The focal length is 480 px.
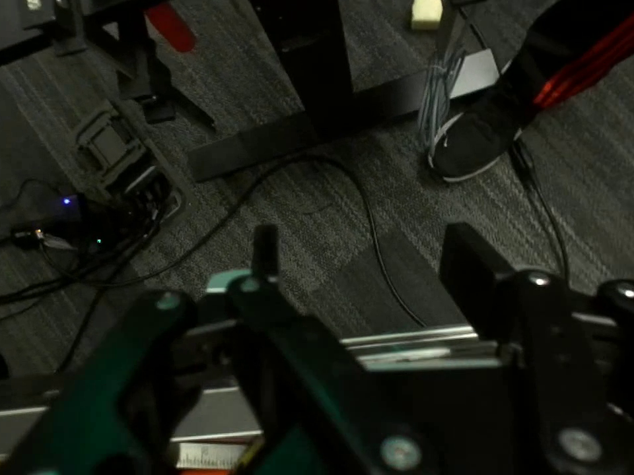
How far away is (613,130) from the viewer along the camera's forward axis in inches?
46.90

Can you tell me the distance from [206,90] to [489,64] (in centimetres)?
77.2

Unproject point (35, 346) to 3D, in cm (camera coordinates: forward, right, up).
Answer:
(143.9, -85.5, -33.0)

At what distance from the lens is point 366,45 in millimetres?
1336

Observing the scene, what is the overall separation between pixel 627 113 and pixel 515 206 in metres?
0.337

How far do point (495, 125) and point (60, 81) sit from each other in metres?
1.281

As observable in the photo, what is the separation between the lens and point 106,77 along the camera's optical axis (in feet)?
4.761

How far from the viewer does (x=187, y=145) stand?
4.613ft

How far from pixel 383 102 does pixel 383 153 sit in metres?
0.132

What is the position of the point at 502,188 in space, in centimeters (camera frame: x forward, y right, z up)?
(122.9, 46.3, 12.3)

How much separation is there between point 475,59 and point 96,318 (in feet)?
4.140

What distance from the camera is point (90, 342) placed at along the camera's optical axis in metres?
1.406

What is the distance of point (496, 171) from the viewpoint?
123.7 centimetres

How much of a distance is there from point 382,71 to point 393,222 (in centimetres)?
41.5

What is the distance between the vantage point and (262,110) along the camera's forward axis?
4.504 ft

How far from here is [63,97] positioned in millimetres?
1473

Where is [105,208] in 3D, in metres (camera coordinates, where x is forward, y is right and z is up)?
(1.388, -0.614, 0.084)

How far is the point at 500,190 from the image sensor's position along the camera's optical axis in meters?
1.230
